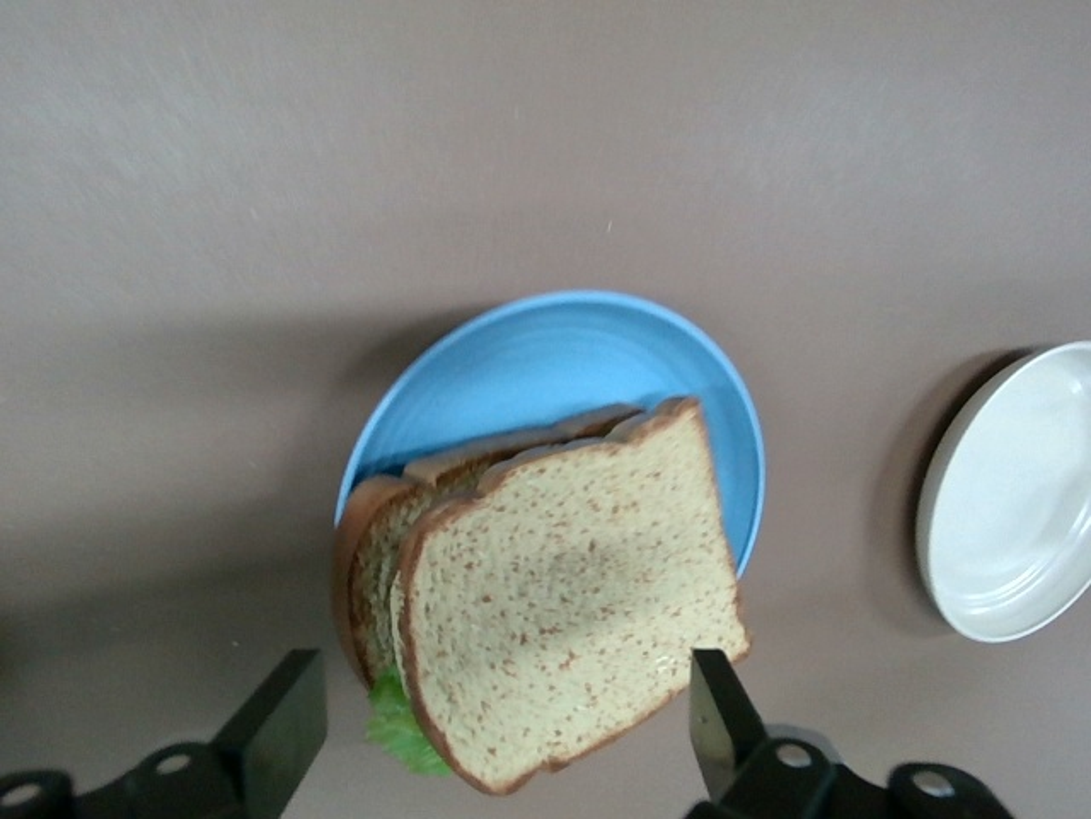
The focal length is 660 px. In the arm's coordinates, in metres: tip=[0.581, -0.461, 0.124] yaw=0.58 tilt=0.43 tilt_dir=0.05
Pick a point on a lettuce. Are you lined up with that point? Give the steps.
Lettuce: at (396, 732)
Where the gripper would land: (453, 558)
Gap right in the image ~ -0.022 m
Gap up in the image ~ -0.078 m
Image right, in the arm's axes = (cos(yaw), sin(yaw)) = (cos(0.58), sin(0.58)) = (0.836, 0.548)
Image up, in the arm's axes = (-sin(yaw), cos(yaw)) = (-0.548, 0.836)
Move = gap right * image right + gap up * image up = -0.022 * (0.836, 0.548) + (-0.078) * (-0.548, 0.836) = (0.024, -0.077) m
Target = tip + move = (0.581, -0.461) + (0.024, -0.077) = (0.605, -0.538) m
Length of the move = sqrt(0.024**2 + (-0.077)**2) = 0.081 m
Lined up (within 0.02 m)? 0.081 >= 0.02, so no
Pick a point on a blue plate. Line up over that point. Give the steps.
Blue plate: at (539, 359)
Where the gripper would land: (453, 558)
Gap right in the image ~ 0.057 m
Gap up in the image ~ 0.049 m
Image right, in the arm's axes = (cos(yaw), sin(yaw)) = (cos(0.58), sin(0.58)) = (0.836, 0.548)
Image up, in the arm's axes = (-sin(yaw), cos(yaw)) = (-0.548, 0.836)
Move = gap right * image right + gap up * image up = 0.057 * (0.836, 0.548) + 0.049 * (-0.548, 0.836) = (0.021, 0.072) m
Target = tip + move = (0.581, -0.461) + (0.021, 0.072) = (0.602, -0.389) m
Length of the move = sqrt(0.021**2 + 0.072**2) = 0.075 m
Lined up before moving (within 0.02 m)? 0.075 >= 0.02, so no
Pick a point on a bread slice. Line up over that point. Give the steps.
Bread slice: at (558, 592)
Where the gripper would land: (453, 558)
Gap right in the image ~ 0.036 m
Gap up in the image ~ -0.021 m
Image right, in the arm's axes = (cos(yaw), sin(yaw)) = (cos(0.58), sin(0.58)) = (0.836, 0.548)
Image up, in the arm's axes = (-sin(yaw), cos(yaw)) = (-0.548, 0.836)
Move = gap right * image right + gap up * image up = 0.036 * (0.836, 0.548) + (-0.021) * (-0.548, 0.836) = (0.042, 0.002) m
Target = tip + move = (0.581, -0.461) + (0.042, 0.002) = (0.623, -0.459) m
Length of the move = sqrt(0.042**2 + 0.002**2) = 0.042 m
Lined up before moving (within 0.02 m)? 0.042 >= 0.02, so no
